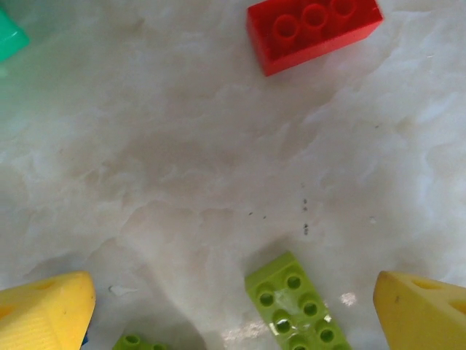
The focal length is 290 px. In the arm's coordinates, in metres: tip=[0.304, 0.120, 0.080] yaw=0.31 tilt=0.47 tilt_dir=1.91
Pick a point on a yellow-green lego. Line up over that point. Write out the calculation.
Yellow-green lego: at (285, 298)
Going straight down, the gripper lands at: (236, 241)
Offset right in the picture ~ 0.025 m
Offset up in the picture ~ -0.026 m
Picture right, in the arm's axes = (cos(yaw), sin(yaw)) = (cos(0.31), sin(0.31)) = (0.952, 0.305)
Picture up, in the arm's axes = (-sin(yaw), cos(yaw)) = (-0.305, 0.952)
Move = offset right * picture right + offset up * picture up = 0.025 * (0.952, 0.305) + (-0.026) * (-0.305, 0.952) = (0.032, -0.017) m
Target = tip + move = (0.304, 0.120) + (0.032, -0.017) = (0.336, 0.103) m
Distance to move = sqrt(0.032**2 + (-0.017)**2) = 0.036 m
Lined up before moving (within 0.02 m)? 0.036 >= 0.02, so no
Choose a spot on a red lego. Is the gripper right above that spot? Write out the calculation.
Red lego: at (292, 32)
Going straight down, the gripper lands at: (236, 241)
Offset right in the picture ~ 0.029 m
Offset up in the picture ~ 0.111 m
Picture right, in the arm's axes = (cos(yaw), sin(yaw)) = (cos(0.31), sin(0.31)) = (0.952, 0.305)
Picture up, in the arm's axes = (-sin(yaw), cos(yaw)) = (-0.305, 0.952)
Move = offset right * picture right + offset up * picture up = 0.029 * (0.952, 0.305) + 0.111 * (-0.305, 0.952) = (-0.006, 0.115) m
Target = tip + move = (0.304, 0.120) + (-0.006, 0.115) = (0.298, 0.235) m
Distance to move = sqrt((-0.006)**2 + 0.115**2) = 0.115 m
Lined up (within 0.02 m)? 0.115 >= 0.02, so no
